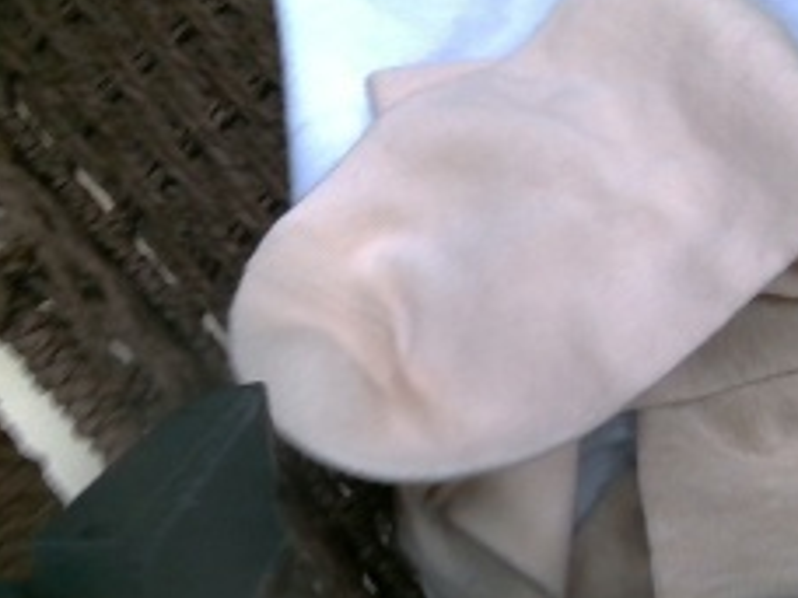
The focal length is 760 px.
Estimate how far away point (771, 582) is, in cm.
14.0
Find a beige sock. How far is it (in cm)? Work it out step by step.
Position in the image: (579, 197)
Opposite edges: (286, 436), (782, 36)
Size in pixels = √((782 − 286)² + (436 − 36)²) = 637 px
Real size ≈ 11.5 cm
Distance from the camera = focal length × real size ÷ size in pixels = 760 × 11.5 ÷ 637 = 13.7 cm
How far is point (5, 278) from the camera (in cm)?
13.6
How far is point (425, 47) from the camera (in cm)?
18.1
